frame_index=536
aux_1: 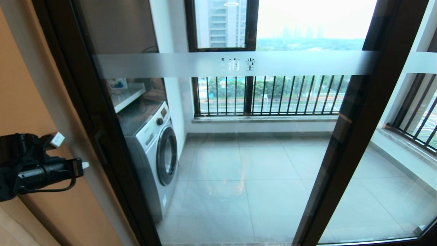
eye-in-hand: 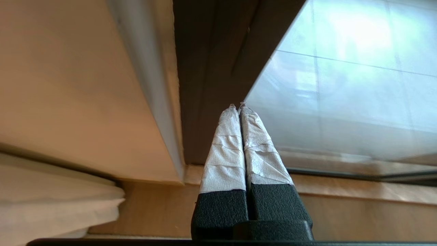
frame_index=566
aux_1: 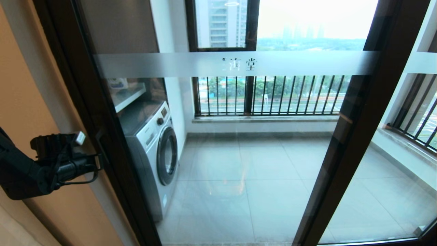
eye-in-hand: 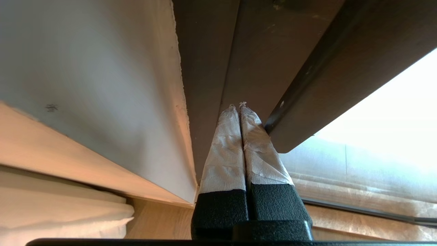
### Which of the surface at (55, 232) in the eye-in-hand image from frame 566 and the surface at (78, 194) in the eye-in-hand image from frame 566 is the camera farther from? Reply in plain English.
Probably the surface at (78, 194) in the eye-in-hand image from frame 566.

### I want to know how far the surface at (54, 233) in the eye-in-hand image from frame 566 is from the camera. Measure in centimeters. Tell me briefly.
Maybe 47.5cm.

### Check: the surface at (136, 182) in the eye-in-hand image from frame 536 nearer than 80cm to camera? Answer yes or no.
No.

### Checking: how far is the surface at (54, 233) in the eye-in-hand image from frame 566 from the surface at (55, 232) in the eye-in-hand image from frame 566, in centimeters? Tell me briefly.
About 0.3cm apart.

